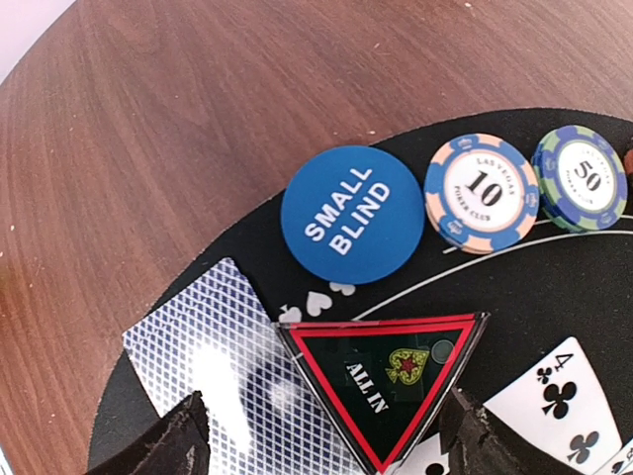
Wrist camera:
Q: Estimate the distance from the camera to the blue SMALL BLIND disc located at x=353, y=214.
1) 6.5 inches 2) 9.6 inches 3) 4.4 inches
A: 3
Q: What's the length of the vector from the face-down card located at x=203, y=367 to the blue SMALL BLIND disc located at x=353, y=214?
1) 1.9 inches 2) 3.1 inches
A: 2
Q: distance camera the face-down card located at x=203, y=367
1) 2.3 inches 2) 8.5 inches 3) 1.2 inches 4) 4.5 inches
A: 4
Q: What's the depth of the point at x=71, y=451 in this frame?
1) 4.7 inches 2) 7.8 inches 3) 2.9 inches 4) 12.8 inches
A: 1
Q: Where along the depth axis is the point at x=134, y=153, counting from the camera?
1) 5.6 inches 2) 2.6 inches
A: 1
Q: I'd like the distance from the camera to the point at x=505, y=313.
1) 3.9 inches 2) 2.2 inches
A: 1
